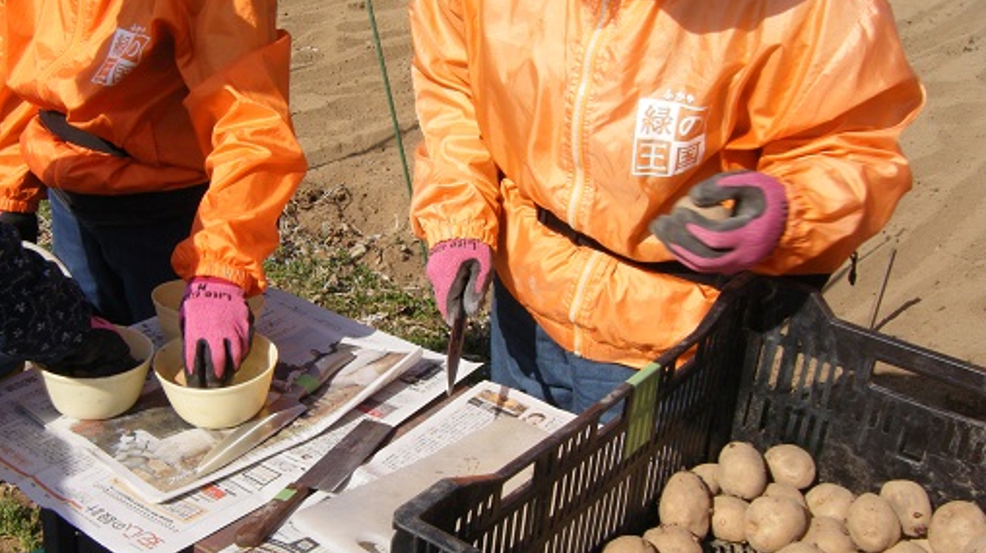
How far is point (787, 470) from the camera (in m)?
2.166
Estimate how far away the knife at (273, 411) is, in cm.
229.3
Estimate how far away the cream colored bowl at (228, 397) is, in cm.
222.3
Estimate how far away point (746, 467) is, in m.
2.150
